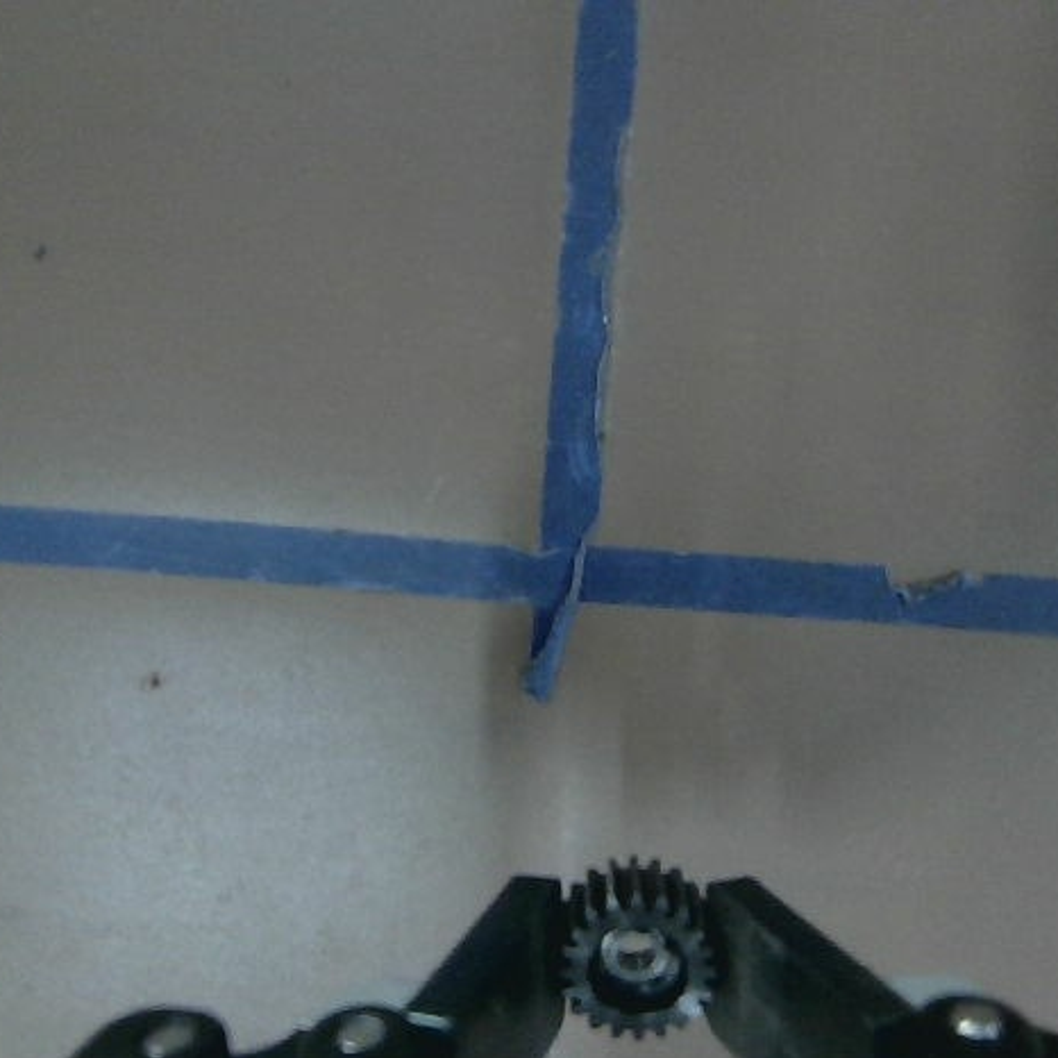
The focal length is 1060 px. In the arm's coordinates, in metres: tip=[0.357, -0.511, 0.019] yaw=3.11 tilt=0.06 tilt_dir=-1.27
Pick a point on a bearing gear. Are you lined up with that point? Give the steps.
Bearing gear: at (641, 959)
Going straight down, the gripper lands at: (621, 859)
Offset right in the image ≈ 0.001 m
Offset up in the image ≈ 0.006 m, ignoring height (the point only appears below the landing spot because of the viewpoint)
Image right, in the arm's axes = (cos(yaw), sin(yaw)) = (cos(3.11), sin(3.11)) = (-1.000, 0.032)
Image up, in the arm's axes = (-sin(yaw), cos(yaw)) = (-0.032, -1.000)
Move = offset right × image right + offset up × image up = 0.001 × (-1.000, 0.032) + 0.006 × (-0.032, -1.000) = (-0.001, -0.006) m
Target = tip + move = (0.357, -0.511) + (-0.001, -0.006) = (0.356, -0.517) m
Length of the move = √((-0.001)² + (-0.006)²) = 0.006 m
Lined up (within 0.02 m)? 0.006 < 0.02, so yes
